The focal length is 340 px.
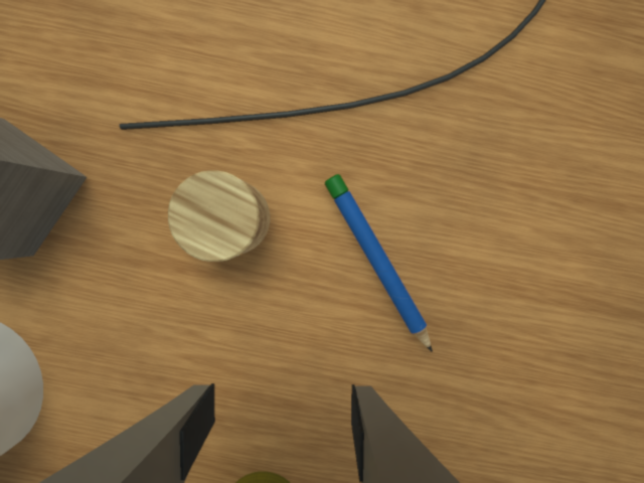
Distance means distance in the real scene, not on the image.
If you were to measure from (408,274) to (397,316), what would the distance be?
2.5 centimetres

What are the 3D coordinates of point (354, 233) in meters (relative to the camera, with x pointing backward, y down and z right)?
(-0.184, -0.004, 0.018)

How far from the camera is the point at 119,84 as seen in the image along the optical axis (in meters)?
0.18

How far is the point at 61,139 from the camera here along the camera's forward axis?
0.613 ft

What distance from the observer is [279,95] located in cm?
18.7

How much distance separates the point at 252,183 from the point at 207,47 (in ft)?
0.25

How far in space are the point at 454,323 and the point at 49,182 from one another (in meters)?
0.22

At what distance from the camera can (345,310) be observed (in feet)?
0.64

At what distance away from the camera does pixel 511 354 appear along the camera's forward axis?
19.6cm

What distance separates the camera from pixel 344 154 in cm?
18.9

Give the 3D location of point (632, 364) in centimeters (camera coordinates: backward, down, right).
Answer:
(-19.7, 7.1, 18.0)

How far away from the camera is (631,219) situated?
7.58 inches

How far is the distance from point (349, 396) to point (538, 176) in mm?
164

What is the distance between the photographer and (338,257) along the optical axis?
192 millimetres
